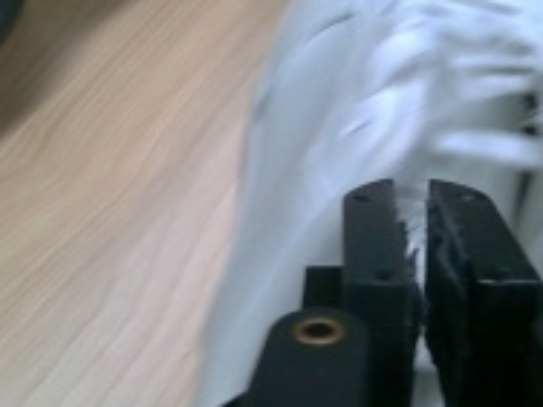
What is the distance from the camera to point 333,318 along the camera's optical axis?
0.245ft

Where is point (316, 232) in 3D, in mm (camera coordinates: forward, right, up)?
(151, 11, -7)

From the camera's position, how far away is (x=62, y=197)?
22.2 centimetres

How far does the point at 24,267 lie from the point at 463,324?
0.547 feet

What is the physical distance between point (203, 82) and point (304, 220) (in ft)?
0.365

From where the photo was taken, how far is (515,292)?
76mm

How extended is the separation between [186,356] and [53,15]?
14.4 cm

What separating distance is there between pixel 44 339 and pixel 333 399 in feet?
0.525

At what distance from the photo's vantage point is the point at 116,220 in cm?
22.0

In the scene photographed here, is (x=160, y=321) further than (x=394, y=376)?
Yes

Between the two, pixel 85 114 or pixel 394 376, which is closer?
pixel 394 376

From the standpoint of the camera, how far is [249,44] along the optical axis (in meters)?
0.259

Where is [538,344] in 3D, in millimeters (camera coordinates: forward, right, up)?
(68, 31, -16)

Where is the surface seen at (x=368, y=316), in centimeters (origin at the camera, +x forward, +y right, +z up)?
(7.9, 1.2, -1.4)

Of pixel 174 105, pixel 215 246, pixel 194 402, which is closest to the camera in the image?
pixel 194 402

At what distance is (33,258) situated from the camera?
8.36 inches

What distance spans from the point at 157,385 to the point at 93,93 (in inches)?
4.35

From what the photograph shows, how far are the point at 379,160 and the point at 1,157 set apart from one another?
5.61 inches

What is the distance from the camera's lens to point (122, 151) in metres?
0.232

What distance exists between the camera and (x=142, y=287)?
21.0 centimetres

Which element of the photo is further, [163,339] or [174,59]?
[174,59]

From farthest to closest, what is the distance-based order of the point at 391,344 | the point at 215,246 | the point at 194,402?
the point at 215,246, the point at 194,402, the point at 391,344

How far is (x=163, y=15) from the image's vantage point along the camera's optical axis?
0.261m
